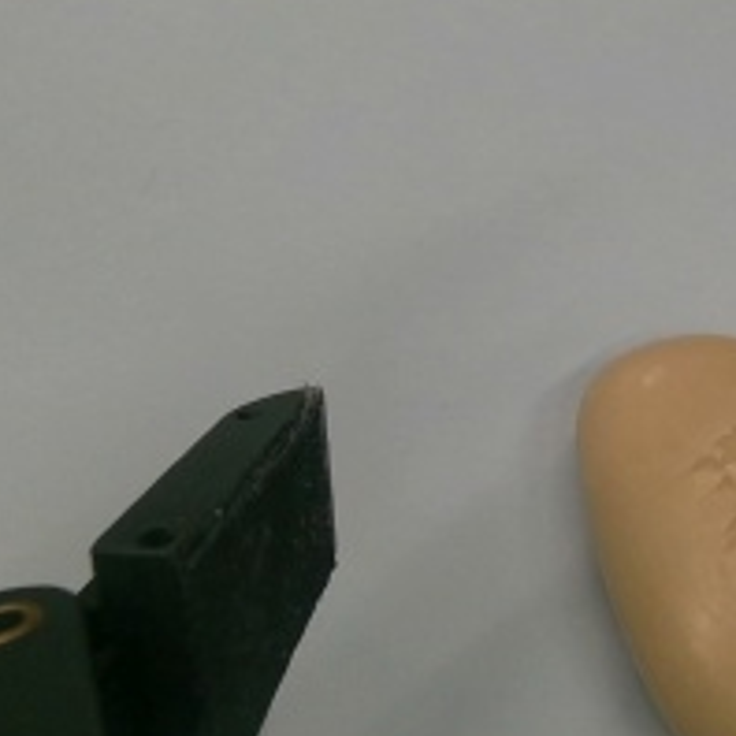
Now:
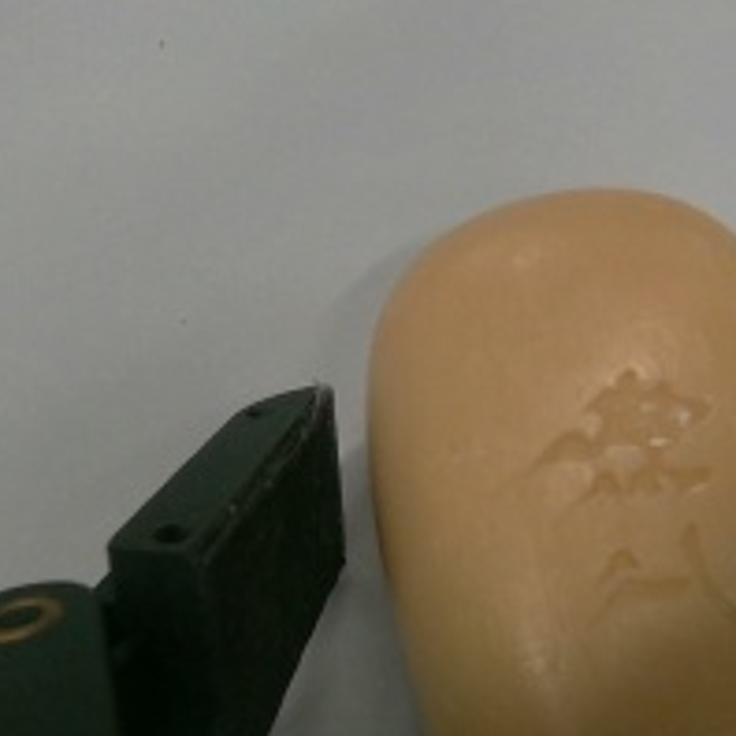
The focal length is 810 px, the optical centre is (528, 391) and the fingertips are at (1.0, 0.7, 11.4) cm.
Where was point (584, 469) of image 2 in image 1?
[715, 475]
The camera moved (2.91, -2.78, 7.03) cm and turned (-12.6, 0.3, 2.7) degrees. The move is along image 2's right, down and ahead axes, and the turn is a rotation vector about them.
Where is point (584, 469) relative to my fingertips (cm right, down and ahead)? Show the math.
Same point in image 1: (715, 475)
Lens distortion: small
Without the rotation = (715, 475) rotated by (12.6, -0.3, -2.7) degrees = (711, 287)
Parallax in y = 287 − 469 = -182 px
Pixels from centre = 287 − 391 = -104 px
Depth = (focal length × move down − pixels from centre × move ahead) ÷ parallax = (810 × (-2.78) − (-104) × 7.03) ÷ (-182) = (-2251.8 − (-731.12)) ÷ (-182) = -1520.68 ÷ (-182) = 8.4 cm
Right of the camera = (x − centre x) × depth ÷ focal length = (584 − 528) × 8.4 ÷ 810 = 0.6 cm
Down from the camera = (y − centre y) × depth ÷ focal length = (469 − 391) × 8.4 ÷ 810 = 0.8 cm
Offset = (right, down, depth) − fingertips = (0.6, 0.8, 8.4) − (1.0, 0.7, 11.4) = (-0.4, 0.1, -3.0) cm
If I closed now, would that point be between the fingertips? maybe
